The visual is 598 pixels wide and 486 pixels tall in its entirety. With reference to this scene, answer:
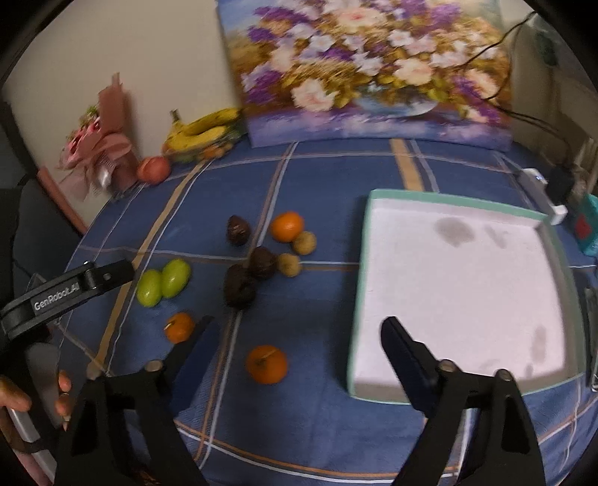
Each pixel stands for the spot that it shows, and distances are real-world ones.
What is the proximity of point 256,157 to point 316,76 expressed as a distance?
0.20m

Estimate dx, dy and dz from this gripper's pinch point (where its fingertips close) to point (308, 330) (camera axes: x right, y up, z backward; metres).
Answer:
(0.009, -0.031, -0.075)

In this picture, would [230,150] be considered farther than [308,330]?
Yes

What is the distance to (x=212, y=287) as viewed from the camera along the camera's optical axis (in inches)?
10.02

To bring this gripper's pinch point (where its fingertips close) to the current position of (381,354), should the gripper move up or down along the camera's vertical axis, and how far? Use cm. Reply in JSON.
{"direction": "down", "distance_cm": 4.8}

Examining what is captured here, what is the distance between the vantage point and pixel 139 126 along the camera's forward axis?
49.6 cm

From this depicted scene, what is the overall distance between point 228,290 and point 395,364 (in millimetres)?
170

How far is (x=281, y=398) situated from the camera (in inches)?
6.69

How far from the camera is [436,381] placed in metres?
0.06

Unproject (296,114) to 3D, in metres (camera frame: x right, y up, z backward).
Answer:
(-0.002, 0.281, -0.393)

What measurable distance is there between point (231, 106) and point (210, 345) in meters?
0.56

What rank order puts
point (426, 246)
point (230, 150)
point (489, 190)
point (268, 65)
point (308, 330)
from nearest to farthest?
1. point (308, 330)
2. point (426, 246)
3. point (489, 190)
4. point (268, 65)
5. point (230, 150)

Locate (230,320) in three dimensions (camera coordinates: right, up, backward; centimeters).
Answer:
(-7.1, -6.6, -22.5)

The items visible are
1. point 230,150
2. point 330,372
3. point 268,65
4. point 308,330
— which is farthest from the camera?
point 230,150

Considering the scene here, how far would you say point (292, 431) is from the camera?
15.0 cm

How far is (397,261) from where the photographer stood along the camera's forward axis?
0.740ft

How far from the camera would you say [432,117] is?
33.0 cm

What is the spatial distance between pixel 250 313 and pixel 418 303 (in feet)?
0.55

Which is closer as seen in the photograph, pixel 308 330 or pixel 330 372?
pixel 330 372

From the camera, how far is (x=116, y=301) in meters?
0.27

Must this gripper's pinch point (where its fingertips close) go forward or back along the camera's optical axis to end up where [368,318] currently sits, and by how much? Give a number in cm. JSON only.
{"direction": "forward", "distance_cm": 6.9}

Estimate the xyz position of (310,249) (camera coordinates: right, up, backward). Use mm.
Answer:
(14, 8, -246)

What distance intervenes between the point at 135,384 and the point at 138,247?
1.199ft

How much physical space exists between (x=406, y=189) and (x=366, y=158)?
10.4 centimetres

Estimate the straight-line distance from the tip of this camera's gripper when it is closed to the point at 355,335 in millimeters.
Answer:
69

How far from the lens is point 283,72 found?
0.33m

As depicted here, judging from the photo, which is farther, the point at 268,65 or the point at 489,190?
the point at 268,65
